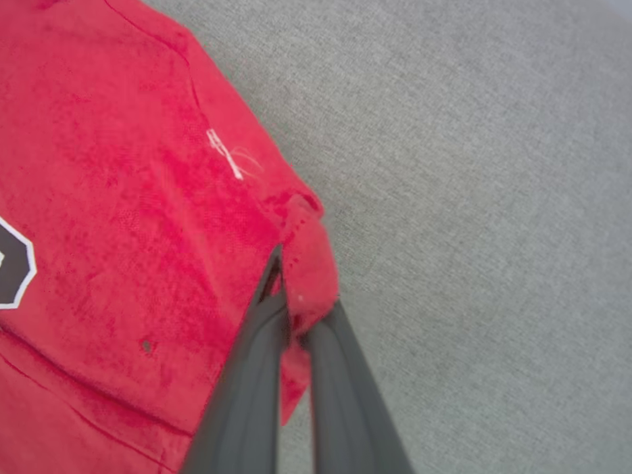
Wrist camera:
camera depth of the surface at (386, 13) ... 20 centimetres
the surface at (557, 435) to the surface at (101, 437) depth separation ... 5 centimetres
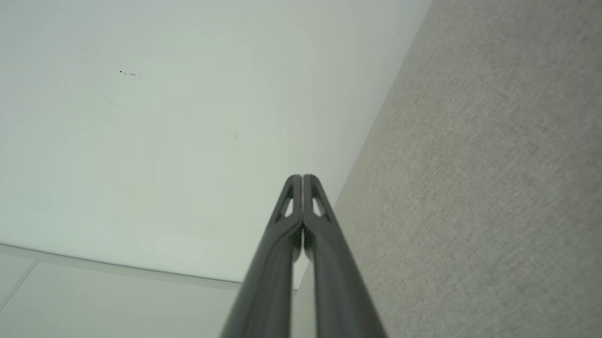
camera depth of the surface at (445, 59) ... 25 centimetres
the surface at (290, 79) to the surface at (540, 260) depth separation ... 44 centimetres
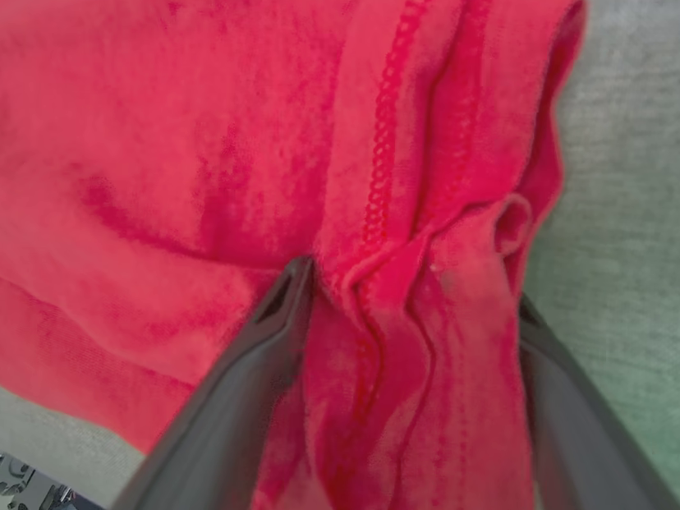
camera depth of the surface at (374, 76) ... 8 centimetres
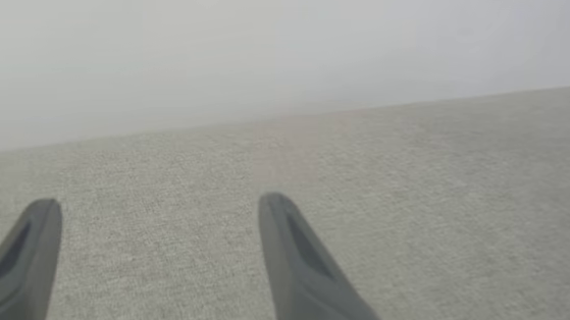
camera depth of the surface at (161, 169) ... 30 centimetres
